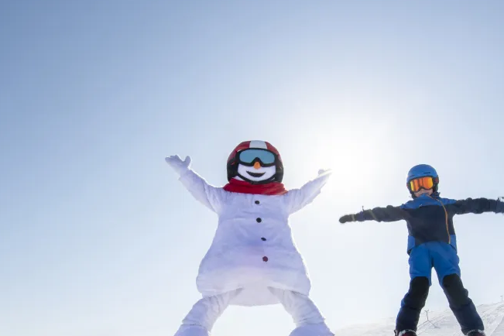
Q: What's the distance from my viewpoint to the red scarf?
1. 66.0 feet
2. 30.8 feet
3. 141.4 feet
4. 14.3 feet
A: 4.
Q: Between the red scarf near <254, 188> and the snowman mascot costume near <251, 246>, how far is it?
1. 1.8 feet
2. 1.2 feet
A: 1.
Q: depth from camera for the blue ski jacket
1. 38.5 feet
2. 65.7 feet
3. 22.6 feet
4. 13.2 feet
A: 4.
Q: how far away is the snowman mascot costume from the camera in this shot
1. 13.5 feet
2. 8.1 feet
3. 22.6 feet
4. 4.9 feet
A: 1.
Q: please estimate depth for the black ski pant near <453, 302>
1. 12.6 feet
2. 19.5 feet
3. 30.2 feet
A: 1.
